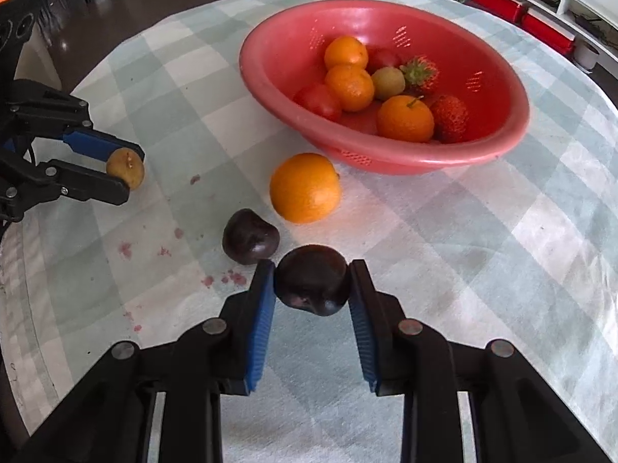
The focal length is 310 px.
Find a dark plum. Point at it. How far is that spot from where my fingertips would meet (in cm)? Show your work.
Where the fingertips would meet: pixel (312, 276), depth ≈ 12.9 cm
Dark plum: pixel (312, 281), depth ≈ 10.9 cm
Forward = object depth − fingertip depth = 10.9 − 12.9 = -2.0 cm
Right of the fingertips ≈ 0.0 cm
Down from the fingertips ≈ -0.4 cm
Total distance = √(forward² + right² + down²) = √((-2.0)² + 0.0² + (-0.4)²) = 2.0 cm
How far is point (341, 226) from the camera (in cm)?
17.7
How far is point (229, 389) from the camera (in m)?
0.07
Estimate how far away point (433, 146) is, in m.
0.13
